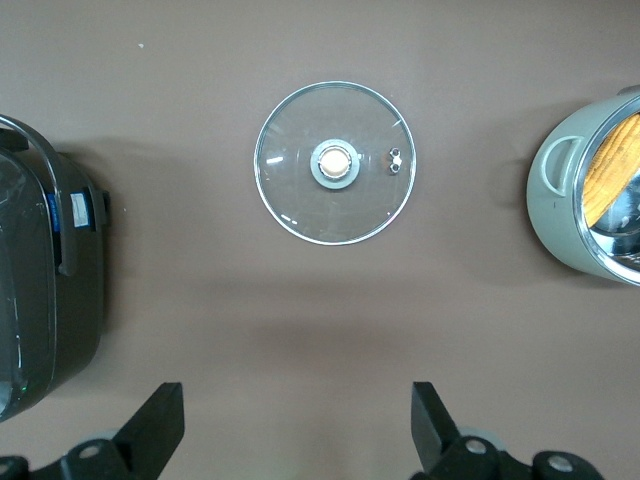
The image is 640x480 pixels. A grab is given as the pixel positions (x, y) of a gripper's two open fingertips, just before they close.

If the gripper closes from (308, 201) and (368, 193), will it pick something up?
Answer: No

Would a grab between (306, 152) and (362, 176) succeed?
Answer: Yes

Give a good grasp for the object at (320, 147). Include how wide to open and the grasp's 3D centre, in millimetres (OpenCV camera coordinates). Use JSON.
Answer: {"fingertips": [[304, 168], [365, 160]], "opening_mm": 90, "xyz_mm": [17, -117, 570]}

